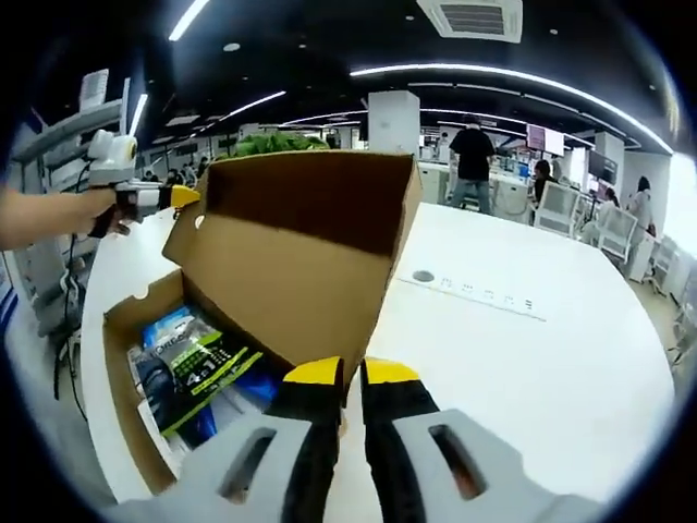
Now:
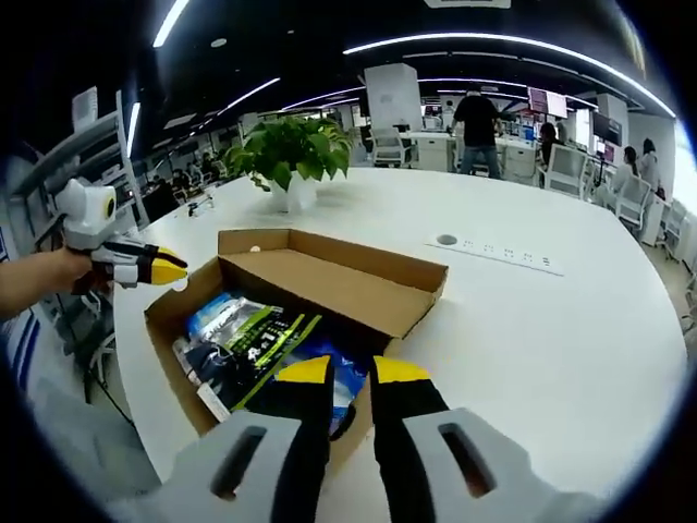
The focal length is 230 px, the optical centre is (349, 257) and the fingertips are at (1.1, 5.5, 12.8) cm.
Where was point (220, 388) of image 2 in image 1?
[157, 408]
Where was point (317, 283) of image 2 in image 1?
[269, 315]
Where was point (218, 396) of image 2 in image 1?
[154, 415]
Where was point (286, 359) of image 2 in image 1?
[223, 391]
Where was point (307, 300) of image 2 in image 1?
[250, 335]
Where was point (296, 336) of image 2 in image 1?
[235, 370]
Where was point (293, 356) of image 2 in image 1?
[232, 389]
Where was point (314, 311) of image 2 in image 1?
[255, 347]
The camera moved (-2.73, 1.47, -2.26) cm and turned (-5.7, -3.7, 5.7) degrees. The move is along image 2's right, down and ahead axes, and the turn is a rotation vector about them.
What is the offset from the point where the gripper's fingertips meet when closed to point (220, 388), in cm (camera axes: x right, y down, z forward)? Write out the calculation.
Same point in image 1: (157, 408)
Lens distortion: too large to triangulate
Estimated depth ≈ 15.1 cm
Right of the camera ≈ -11.1 cm
Down from the camera ≈ 11.3 cm
From the fingertips = (right, down, depth) − fingertips = (-11.1, 11.3, 15.1) − (1.1, 5.5, 12.8) = (-12.2, 5.8, 2.3) cm
Between the fingers? no
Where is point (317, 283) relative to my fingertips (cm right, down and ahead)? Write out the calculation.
Same point in image 1: (269, 315)
Lens distortion: too large to triangulate
Estimated depth ≈ 26.1 cm
Right of the camera = (x − centre x) × depth ÷ focal length = (317 − 349) × 26.1 ÷ 230 = -3.6 cm
Down from the camera = (y − centre y) × depth ÷ focal length = (283 − 257) × 26.1 ÷ 230 = 3.0 cm
From the fingertips = (right, down, depth) − fingertips = (-3.6, 3.0, 26.1) − (1.1, 5.5, 12.8) = (-4.7, -2.5, 13.3) cm
Between the fingers? no
